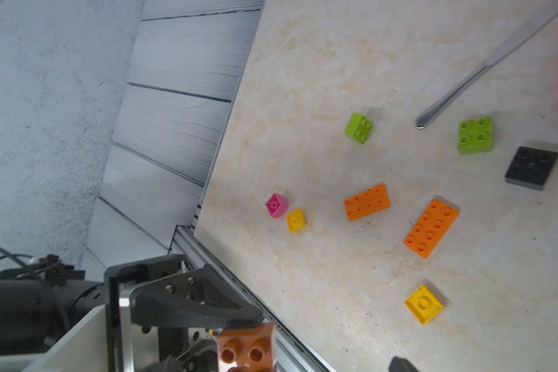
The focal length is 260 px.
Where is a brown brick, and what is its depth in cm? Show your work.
Location: (245, 358)
Endpoints: (217, 360), (275, 358)
Size in the image = √((275 - 217)² + (360 - 358)²) = 58 px
Physical size ≈ 3.2 cm
Depth = focal length × physical size / size in the image = 260 × 3.2 / 58 = 14.3 cm
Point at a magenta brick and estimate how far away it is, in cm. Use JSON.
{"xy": [276, 204], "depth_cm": 48.6}
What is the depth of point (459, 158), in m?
0.314
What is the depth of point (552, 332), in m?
0.241
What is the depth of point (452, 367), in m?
0.288
